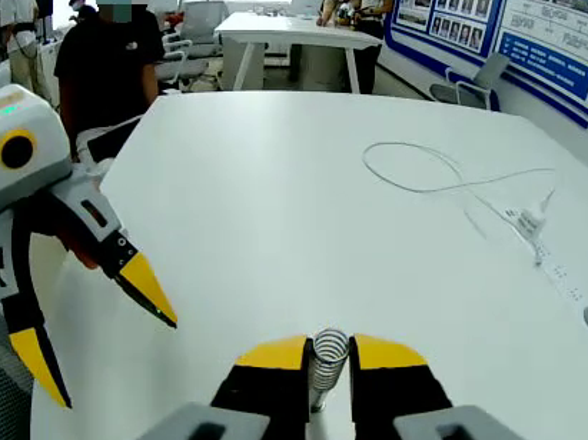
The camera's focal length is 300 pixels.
(1) depth check: pixel (x=578, y=136) vs pixel (x=246, y=313), which is farther
Solution: pixel (x=578, y=136)
(2) Is pixel (x=405, y=139) in front of pixel (x=459, y=369), as seen from the camera? Write 1 for yes and 0 for no.
Solution: 0
(3) Pixel (x=455, y=400): more than 8 cm from the lens or not? Write 1 for yes and 0 for no.
Solution: 1
(4) Which has the larger depth value, pixel (x=342, y=30) or pixel (x=302, y=37)?
Solution: pixel (x=342, y=30)
(5) how far apart pixel (x=342, y=30) and pixel (x=578, y=136)
Solution: 198.6 cm
(6) What's the distance between pixel (x=246, y=313) and pixel (x=405, y=139)?
Solution: 43.9 cm
